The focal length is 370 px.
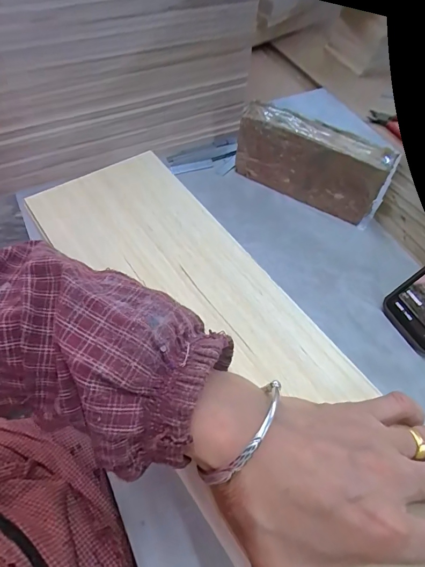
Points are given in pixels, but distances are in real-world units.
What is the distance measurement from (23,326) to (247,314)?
0.468 feet

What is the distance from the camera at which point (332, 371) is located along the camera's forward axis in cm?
23.7

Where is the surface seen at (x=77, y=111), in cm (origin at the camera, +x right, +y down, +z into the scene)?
(-17.5, -22.2, 47.8)

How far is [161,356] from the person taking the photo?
0.171 metres

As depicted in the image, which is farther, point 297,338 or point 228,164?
point 228,164

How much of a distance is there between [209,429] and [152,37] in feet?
1.638

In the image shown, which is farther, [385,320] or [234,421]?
[385,320]

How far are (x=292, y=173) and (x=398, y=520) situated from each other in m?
0.454

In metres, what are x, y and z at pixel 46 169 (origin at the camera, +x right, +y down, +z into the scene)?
(-0.233, -0.159, 0.519)

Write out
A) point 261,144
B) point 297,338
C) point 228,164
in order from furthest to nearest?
point 228,164, point 261,144, point 297,338

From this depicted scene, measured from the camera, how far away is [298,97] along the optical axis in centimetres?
72.2

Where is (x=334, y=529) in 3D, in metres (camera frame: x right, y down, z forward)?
(0.052, 0.105, 0.158)

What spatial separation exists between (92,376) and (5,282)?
0.266 ft

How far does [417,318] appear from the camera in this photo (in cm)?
42.3

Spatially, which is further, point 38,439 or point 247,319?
point 38,439

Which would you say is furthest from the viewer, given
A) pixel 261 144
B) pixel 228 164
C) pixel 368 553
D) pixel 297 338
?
pixel 228 164

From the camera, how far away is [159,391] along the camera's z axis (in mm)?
168

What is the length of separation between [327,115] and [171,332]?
0.672 metres

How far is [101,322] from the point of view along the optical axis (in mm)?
166

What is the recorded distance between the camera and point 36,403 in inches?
7.36

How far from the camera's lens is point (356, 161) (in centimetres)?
46.9

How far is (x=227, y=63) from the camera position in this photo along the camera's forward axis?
56.0 centimetres

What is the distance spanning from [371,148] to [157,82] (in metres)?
0.302
